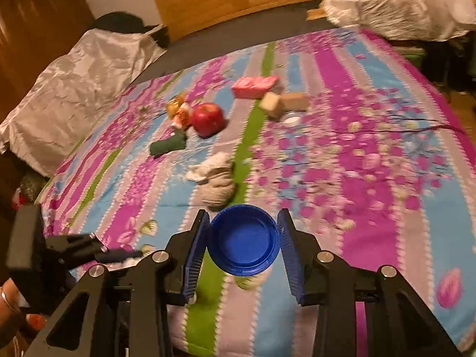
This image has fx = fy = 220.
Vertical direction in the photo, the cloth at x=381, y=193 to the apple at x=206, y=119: up.
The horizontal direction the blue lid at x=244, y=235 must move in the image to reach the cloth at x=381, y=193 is right.
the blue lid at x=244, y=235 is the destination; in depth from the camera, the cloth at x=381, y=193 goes closer
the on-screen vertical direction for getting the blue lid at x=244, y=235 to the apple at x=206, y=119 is up
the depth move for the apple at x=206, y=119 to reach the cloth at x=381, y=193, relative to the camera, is closer
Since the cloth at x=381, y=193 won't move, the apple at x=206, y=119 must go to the right in the image to meet it.
